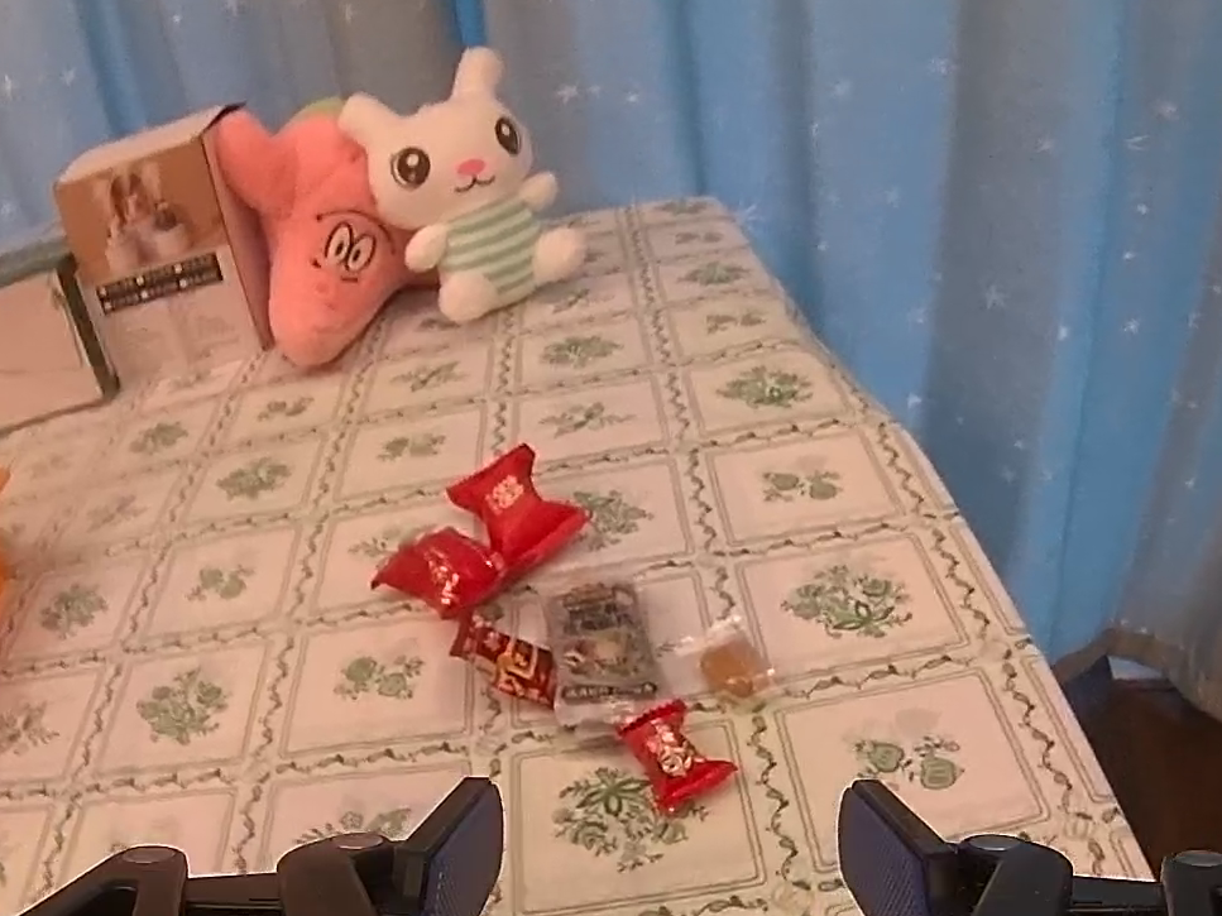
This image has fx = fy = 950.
Which of the small red twist-wrapped candy at (681, 773) or the red sweet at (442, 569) would a wiper moving upward from the image's bottom border reach sooner?
Answer: the small red twist-wrapped candy
If a horizontal line sweeps up the photo from its bottom edge, which would it touch first, the small red twist-wrapped candy at (681, 773) or the red sweet?
Answer: the small red twist-wrapped candy
Which way would a fan aimed from the small red twist-wrapped candy at (681, 773) at the red sweet push the air, left or right as seen by the camera?
Answer: left
If something were placed exactly halfway between the small red twist-wrapped candy at (681, 773) and the red sweet, would it appear to the left of the small red twist-wrapped candy at (681, 773)?
Answer: yes
